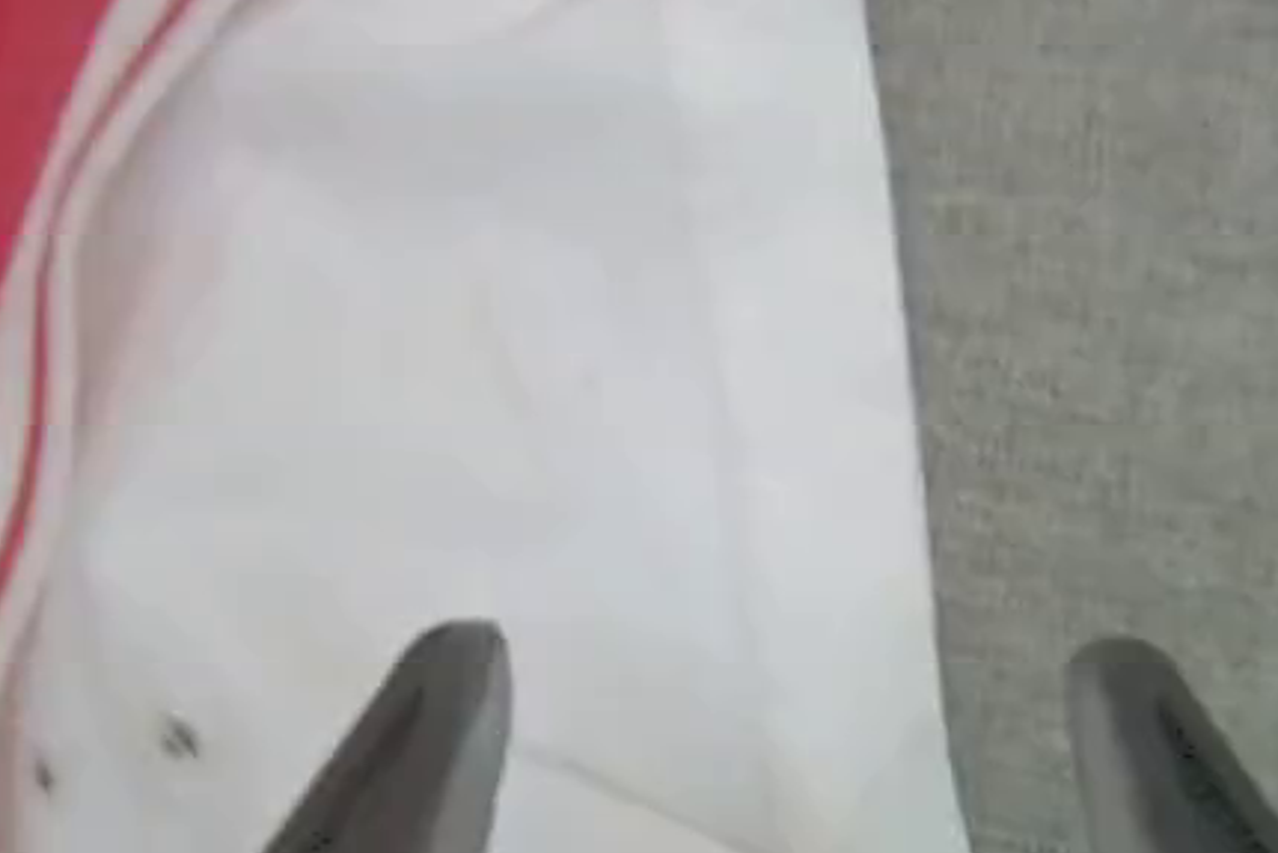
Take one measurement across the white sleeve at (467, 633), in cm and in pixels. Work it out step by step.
Real size ≈ 8.9 cm
Edge pixels: (22, 700), (925, 565)
Size in pixels = √((925 − 22)² + (700 − 565)²) = 913 px
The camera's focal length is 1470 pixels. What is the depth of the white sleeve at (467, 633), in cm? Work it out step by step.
Depth = focal length × real size ÷ size in pixels = 1470 × 8.9 ÷ 913 = 14.3 cm
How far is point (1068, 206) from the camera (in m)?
0.135
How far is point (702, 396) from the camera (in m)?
0.138
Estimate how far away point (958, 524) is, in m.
0.135
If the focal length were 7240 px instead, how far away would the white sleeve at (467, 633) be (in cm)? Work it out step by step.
Depth = focal length × real size ÷ size in pixels = 7240 × 8.9 ÷ 913 = 70.6 cm
